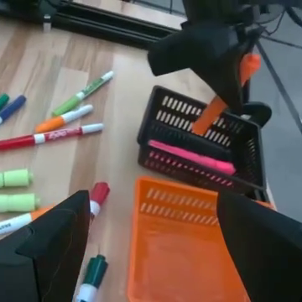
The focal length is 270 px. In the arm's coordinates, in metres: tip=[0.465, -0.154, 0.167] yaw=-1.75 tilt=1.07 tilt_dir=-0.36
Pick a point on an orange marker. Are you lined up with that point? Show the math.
Orange marker: pixel (218, 104)
Spot straight below the gripper: (82, 288)
Offset right in the image ≈ 0.120 m
Offset up in the image ≈ 0.180 m
Image right, in the arm's axes = (cos(yaw), sin(yaw)) = (cos(-1.75), sin(-1.75)) = (-0.178, -0.984)
Image up, in the arm's axes = (-sin(yaw), cos(yaw)) = (0.984, -0.178)
Move = offset right * image right + offset up * image up = 0.120 * (-0.178, -0.984) + 0.180 * (0.984, -0.178) = (0.156, -0.150) m
Target = tip + move = (0.465, -0.154) + (0.156, -0.150) = (0.621, -0.304) m
Length of the move = sqrt(0.156^2 + (-0.150)^2) = 0.216 m
Lined up (within 0.02 m)? 0.216 >= 0.02, so no
